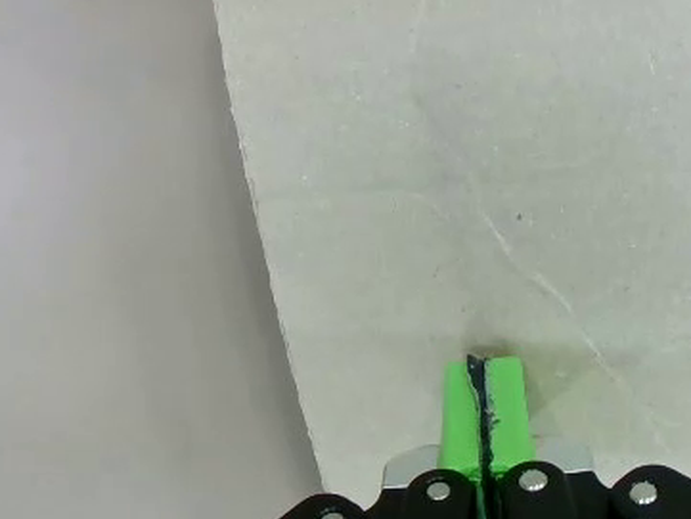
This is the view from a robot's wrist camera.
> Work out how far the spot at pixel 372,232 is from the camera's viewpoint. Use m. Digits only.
0.159
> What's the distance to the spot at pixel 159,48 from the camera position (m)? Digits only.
0.213
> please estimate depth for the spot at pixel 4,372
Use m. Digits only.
0.261
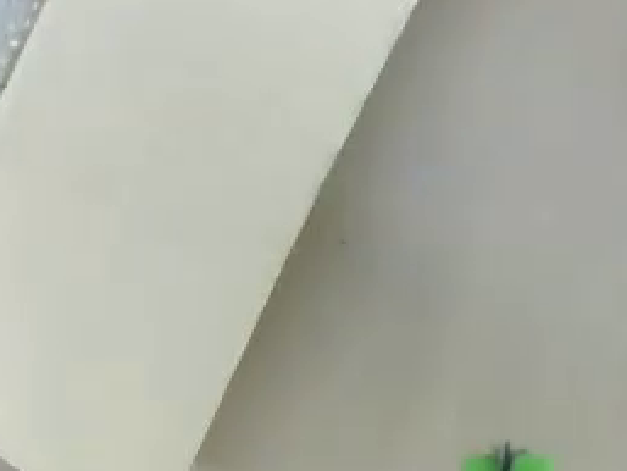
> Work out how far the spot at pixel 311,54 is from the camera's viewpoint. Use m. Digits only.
0.295
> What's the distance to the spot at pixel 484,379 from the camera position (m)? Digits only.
0.423
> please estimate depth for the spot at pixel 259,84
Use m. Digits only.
0.298
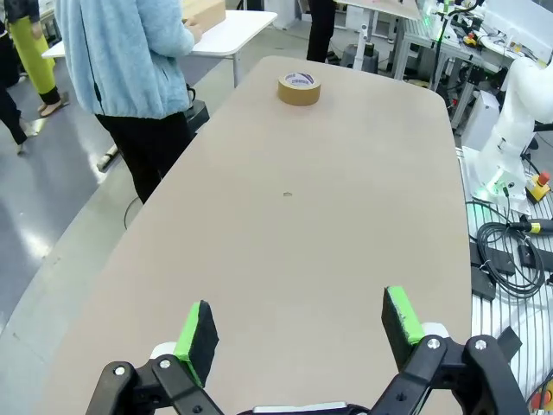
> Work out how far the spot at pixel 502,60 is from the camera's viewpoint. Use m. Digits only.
1.658
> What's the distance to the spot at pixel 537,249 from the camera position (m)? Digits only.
0.639
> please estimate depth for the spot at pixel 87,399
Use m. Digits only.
0.324
